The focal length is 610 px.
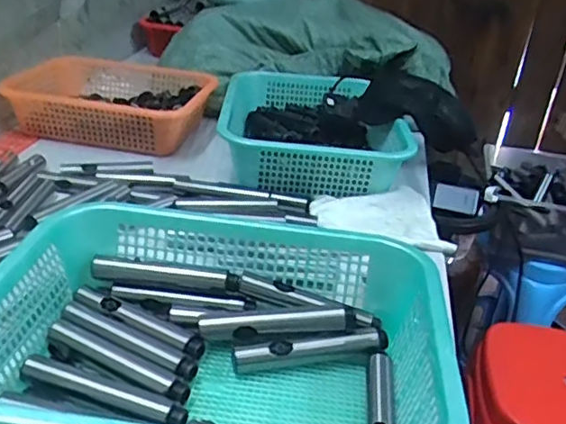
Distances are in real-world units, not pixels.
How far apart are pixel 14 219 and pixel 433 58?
0.950m

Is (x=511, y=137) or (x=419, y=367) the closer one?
(x=419, y=367)

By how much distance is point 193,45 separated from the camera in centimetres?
131.1

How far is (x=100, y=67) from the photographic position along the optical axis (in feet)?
3.942

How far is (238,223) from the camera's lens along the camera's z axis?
63.4 centimetres

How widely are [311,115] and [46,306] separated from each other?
0.642 meters

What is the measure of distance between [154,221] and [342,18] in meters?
0.931

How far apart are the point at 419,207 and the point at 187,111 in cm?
40.6

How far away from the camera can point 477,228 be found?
103.5cm

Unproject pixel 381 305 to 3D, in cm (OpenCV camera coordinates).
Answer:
(10.1, 9.6, 62.3)

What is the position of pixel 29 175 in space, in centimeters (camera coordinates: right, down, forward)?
(-36.7, -5.2, 88.0)

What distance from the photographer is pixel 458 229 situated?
1.044 meters

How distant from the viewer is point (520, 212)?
1139 millimetres

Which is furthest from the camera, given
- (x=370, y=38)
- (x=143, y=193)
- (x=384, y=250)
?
(x=370, y=38)

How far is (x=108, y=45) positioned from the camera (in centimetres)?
134.2

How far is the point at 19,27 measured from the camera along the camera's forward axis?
1093 millimetres

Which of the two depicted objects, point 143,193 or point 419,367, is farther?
point 143,193

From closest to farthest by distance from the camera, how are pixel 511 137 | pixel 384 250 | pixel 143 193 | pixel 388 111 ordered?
pixel 384 250, pixel 143 193, pixel 388 111, pixel 511 137

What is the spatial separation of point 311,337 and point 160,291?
0.167 metres

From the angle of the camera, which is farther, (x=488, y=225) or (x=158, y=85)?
(x=158, y=85)

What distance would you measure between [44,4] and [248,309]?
83.8 cm

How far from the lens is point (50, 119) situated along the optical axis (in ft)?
3.369

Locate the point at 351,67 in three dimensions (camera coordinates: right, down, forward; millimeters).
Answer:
(145, -305, 1279)
